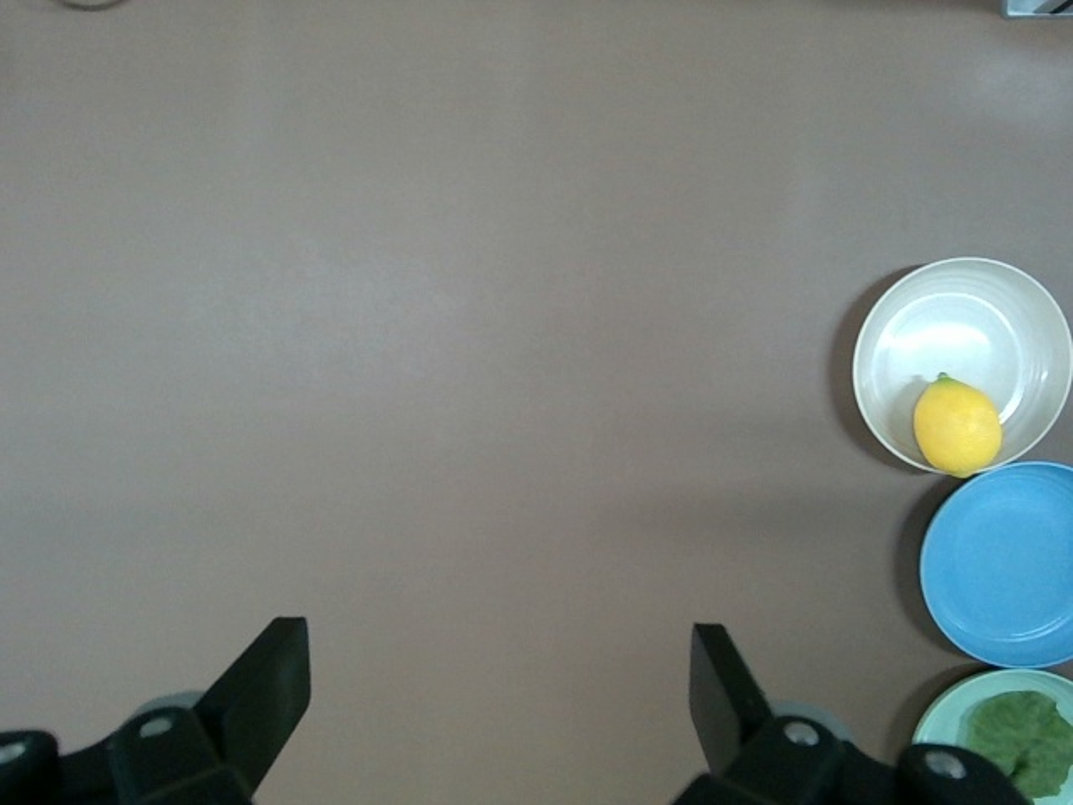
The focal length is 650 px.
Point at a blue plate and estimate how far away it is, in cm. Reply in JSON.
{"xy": [1003, 564], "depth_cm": 62.1}
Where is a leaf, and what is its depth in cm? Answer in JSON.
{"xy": [1020, 737], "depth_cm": 62.7}
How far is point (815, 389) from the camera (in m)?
0.616
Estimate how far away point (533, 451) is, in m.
0.626
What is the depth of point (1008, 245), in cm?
60.2
